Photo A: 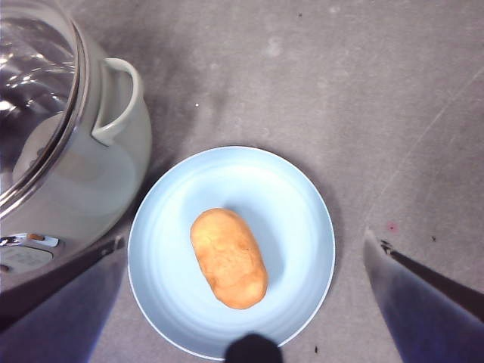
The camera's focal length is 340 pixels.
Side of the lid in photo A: left.
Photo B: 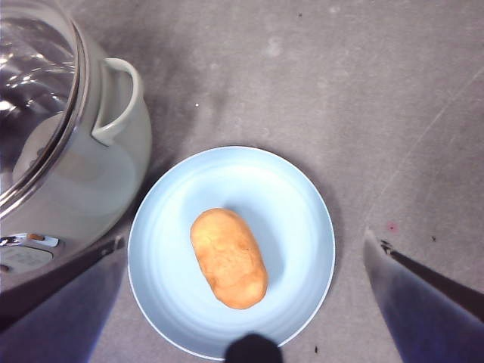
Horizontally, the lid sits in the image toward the left.
